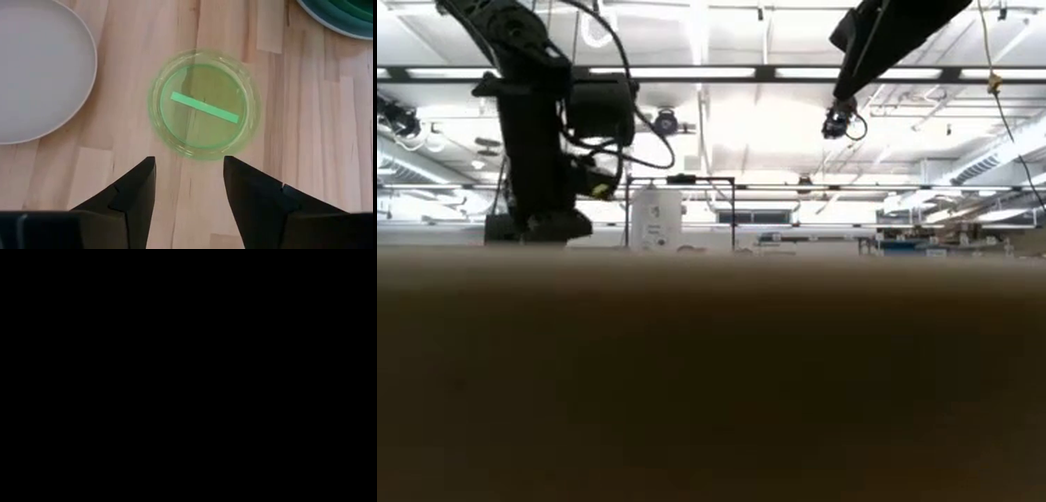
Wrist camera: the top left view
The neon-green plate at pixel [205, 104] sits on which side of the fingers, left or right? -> right
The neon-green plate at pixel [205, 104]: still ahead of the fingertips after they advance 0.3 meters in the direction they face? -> no
